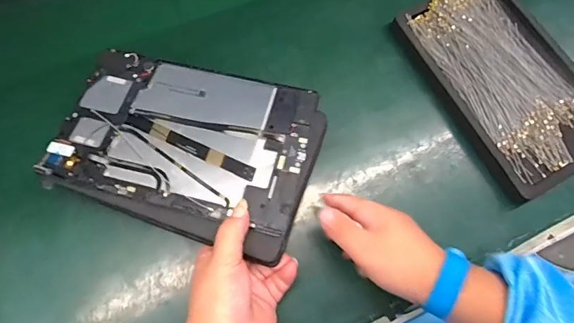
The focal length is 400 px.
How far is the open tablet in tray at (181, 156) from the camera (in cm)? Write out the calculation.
Edges: (67, 115), (302, 198)
True span ≈ 24.1 cm
Span in pixels = √((302 - 67)² + (198 - 115)²) = 249 px
Distance = focal length × true span / span in pixels = 400 × 24.1 / 249 = 38.7 cm
